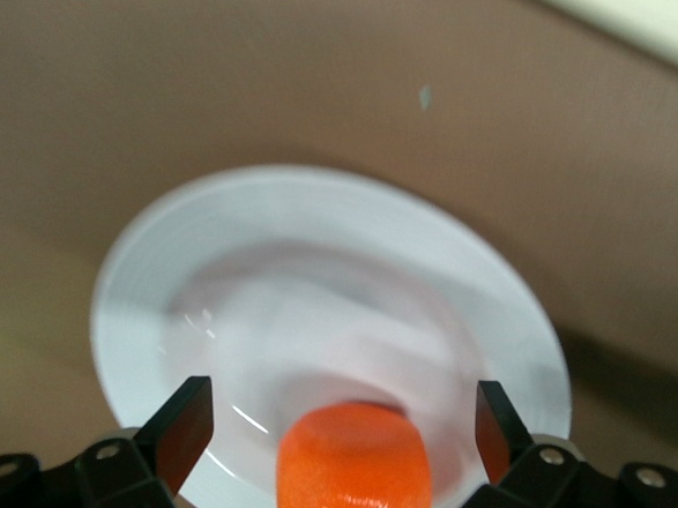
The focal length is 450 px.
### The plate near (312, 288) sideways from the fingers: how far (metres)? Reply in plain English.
Estimate: 0.018 metres left.

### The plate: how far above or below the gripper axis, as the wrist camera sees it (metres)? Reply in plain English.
Should be 0.034 metres up.

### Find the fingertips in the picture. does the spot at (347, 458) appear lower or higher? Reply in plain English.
The spot at (347, 458) is lower in the picture.

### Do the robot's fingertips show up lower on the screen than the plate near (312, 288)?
Yes.

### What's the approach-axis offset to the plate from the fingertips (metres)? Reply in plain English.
Approx. 0.047 metres.

